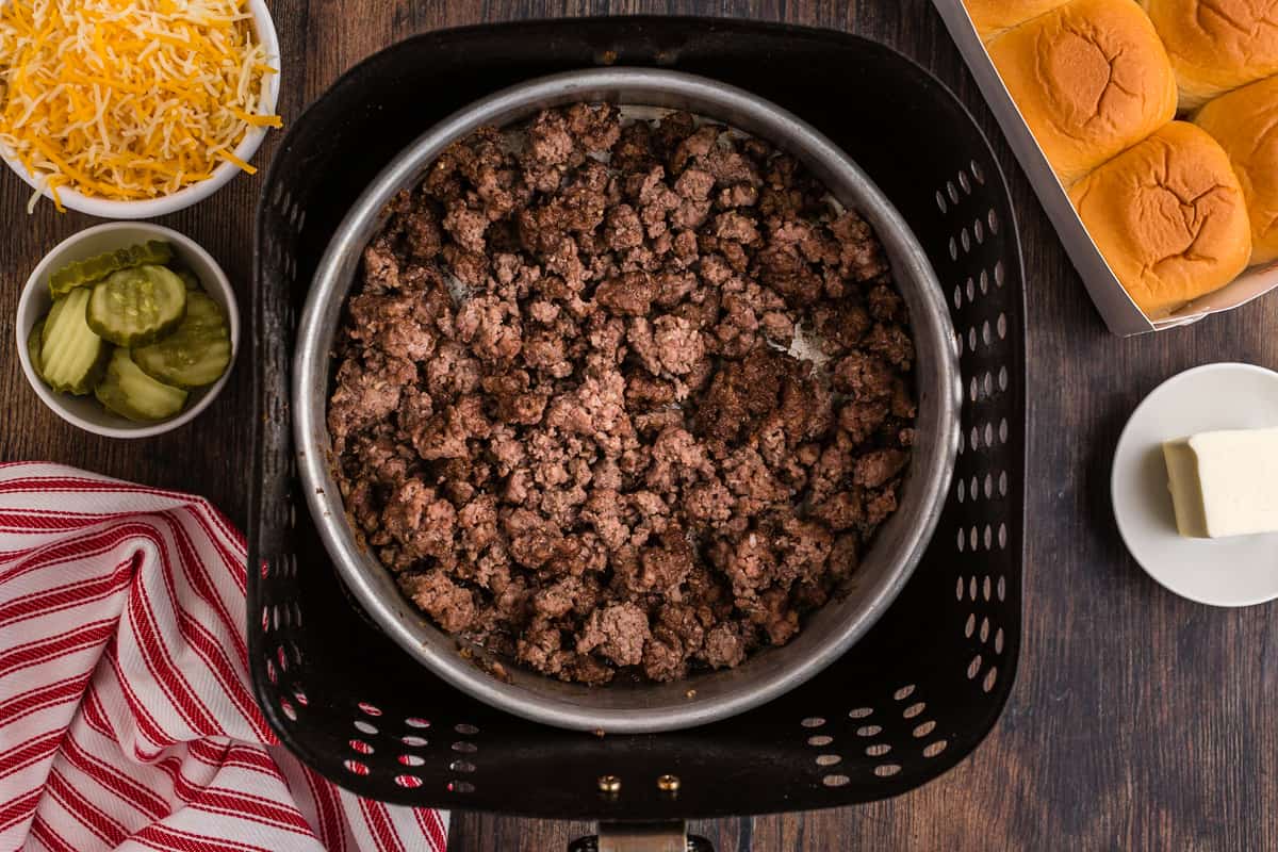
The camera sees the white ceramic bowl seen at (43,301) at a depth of 462mm.
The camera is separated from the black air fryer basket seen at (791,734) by 459mm.
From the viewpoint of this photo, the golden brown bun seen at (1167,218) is 469mm away.
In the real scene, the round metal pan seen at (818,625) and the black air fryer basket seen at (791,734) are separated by 36mm, point to point.
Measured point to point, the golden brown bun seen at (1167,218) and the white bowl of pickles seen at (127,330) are 341mm apart.
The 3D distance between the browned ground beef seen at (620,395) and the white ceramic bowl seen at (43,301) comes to 192mm.
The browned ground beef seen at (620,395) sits 464mm from the camera.
